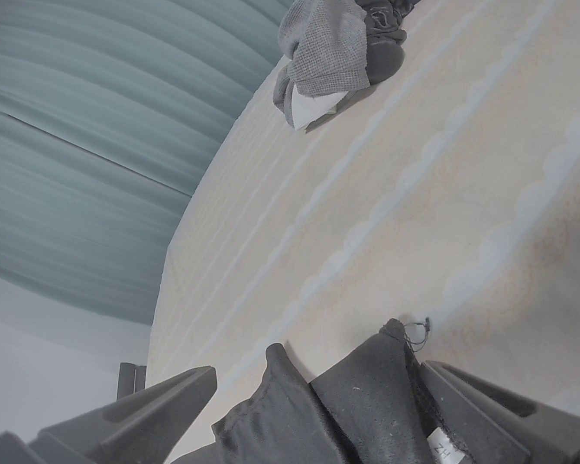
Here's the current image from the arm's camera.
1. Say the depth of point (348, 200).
approximately 0.184 metres
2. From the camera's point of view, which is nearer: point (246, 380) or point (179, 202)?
point (246, 380)
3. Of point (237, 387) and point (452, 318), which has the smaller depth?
point (452, 318)
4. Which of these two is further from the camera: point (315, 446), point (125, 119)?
point (125, 119)
